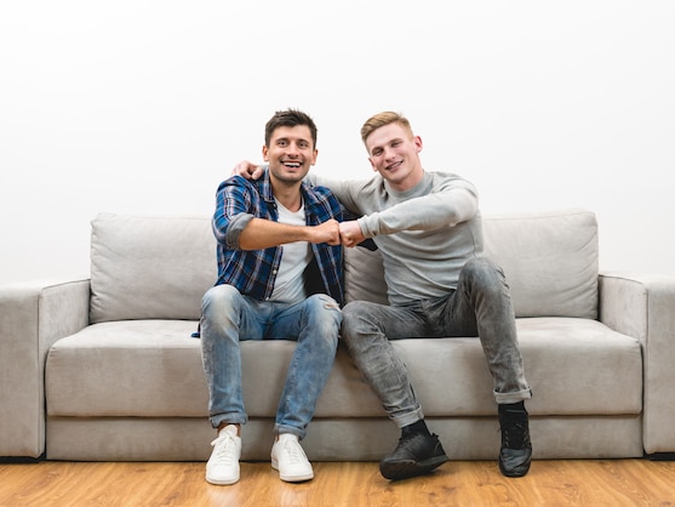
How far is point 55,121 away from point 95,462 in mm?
1905

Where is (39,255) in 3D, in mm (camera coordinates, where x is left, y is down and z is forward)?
(1443, 9, 3456)

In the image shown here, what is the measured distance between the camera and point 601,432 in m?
2.10

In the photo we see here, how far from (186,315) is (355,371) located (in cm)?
83

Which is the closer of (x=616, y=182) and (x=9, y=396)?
(x=9, y=396)

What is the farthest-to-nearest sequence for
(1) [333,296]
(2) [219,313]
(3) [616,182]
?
1. (3) [616,182]
2. (1) [333,296]
3. (2) [219,313]

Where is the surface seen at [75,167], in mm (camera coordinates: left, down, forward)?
(1256, -410, 3421)

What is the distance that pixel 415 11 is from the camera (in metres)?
3.34

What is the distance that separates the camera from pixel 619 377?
81.8 inches

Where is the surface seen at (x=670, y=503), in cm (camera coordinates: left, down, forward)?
(-82, 61, 172)

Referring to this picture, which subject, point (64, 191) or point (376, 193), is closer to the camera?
point (376, 193)

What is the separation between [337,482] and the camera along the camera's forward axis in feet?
6.28

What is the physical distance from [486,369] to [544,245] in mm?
778

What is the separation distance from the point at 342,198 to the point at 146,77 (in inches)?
56.4

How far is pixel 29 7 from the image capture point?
3423 mm

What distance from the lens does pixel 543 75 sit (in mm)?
3330

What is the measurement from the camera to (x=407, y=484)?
1892 millimetres

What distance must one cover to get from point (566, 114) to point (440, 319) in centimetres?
162

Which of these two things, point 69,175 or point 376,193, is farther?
point 69,175

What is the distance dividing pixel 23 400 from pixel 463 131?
7.24ft

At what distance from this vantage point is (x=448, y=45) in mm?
3341

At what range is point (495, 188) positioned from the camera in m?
3.34

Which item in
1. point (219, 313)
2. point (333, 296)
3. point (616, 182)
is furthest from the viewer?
point (616, 182)
